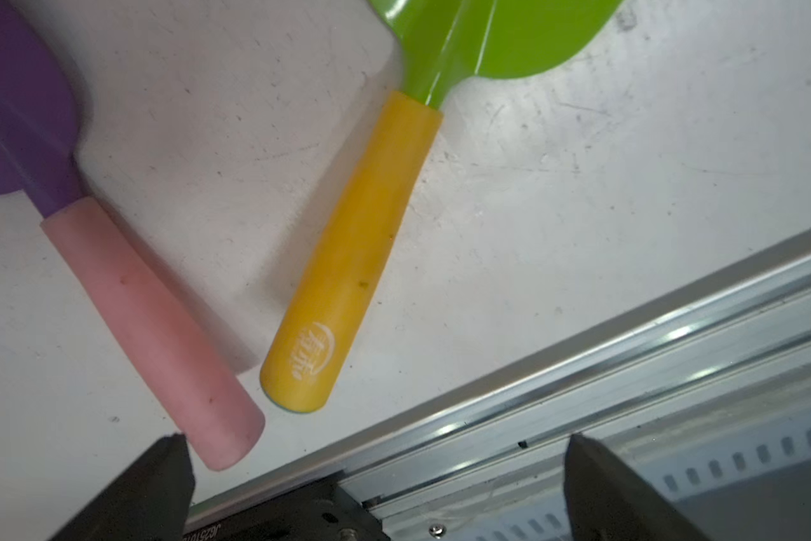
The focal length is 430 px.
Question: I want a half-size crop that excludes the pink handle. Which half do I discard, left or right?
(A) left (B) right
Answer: (A)

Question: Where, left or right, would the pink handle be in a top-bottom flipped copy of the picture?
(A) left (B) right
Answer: (A)

